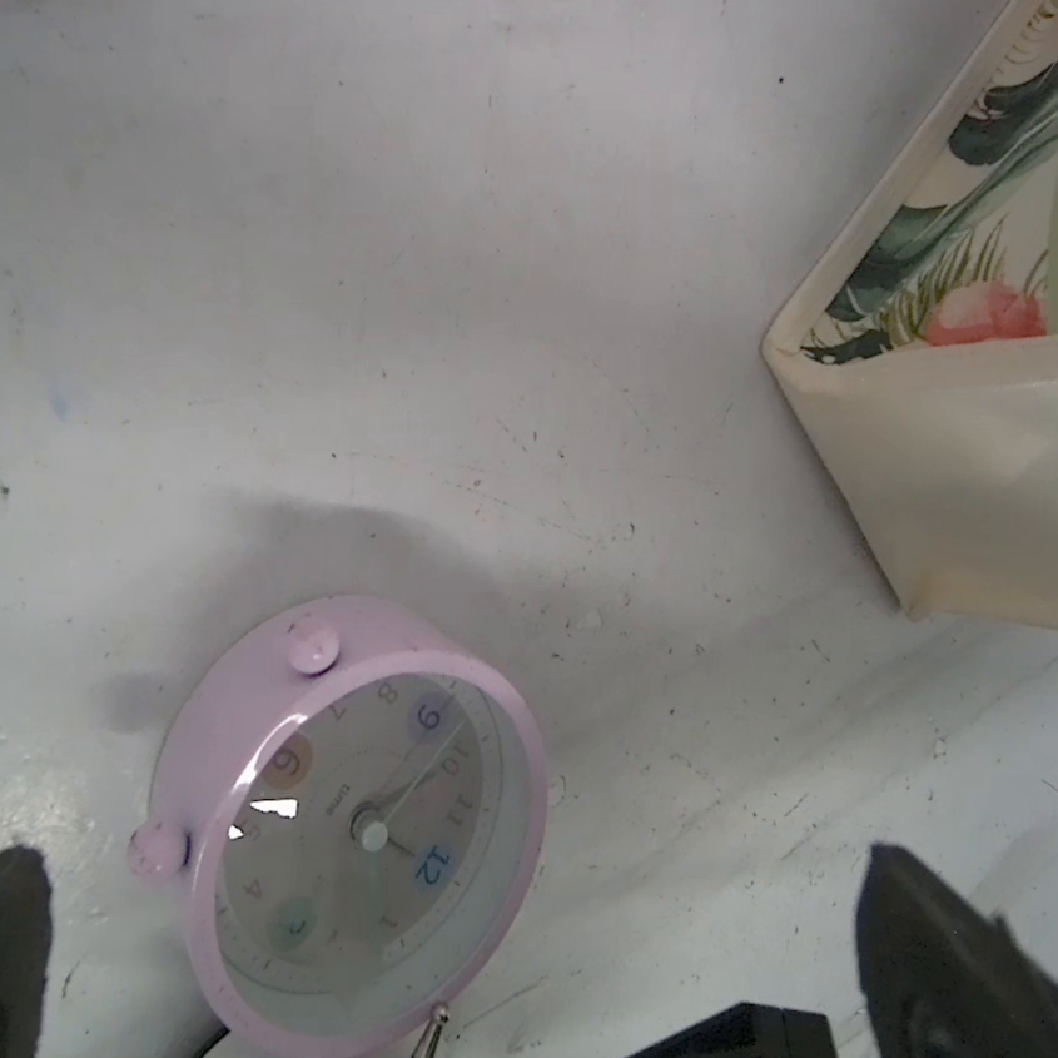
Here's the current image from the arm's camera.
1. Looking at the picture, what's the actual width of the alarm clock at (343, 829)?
88 mm.
